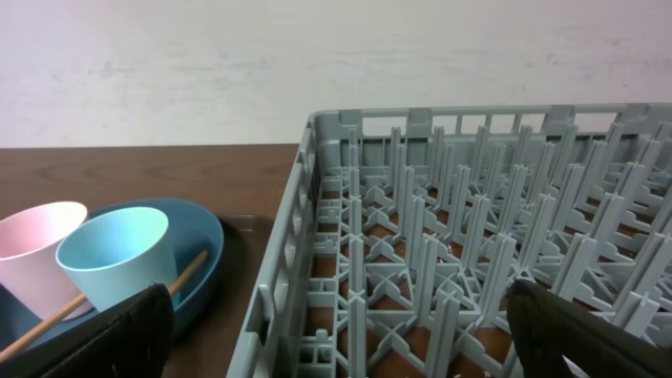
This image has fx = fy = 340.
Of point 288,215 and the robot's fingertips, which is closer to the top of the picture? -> point 288,215
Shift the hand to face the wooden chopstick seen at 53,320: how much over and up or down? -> left by 204 millimeters / down by 119 millimeters
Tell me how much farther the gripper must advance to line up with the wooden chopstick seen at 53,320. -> about 110 millimeters
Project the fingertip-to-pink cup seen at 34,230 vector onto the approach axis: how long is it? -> about 181 millimeters
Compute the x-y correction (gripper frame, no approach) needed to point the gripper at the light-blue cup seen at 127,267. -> left by 144 millimeters / down by 77 millimeters
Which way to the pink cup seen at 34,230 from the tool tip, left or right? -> left
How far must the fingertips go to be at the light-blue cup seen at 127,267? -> about 202 millimeters
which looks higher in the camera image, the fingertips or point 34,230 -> point 34,230
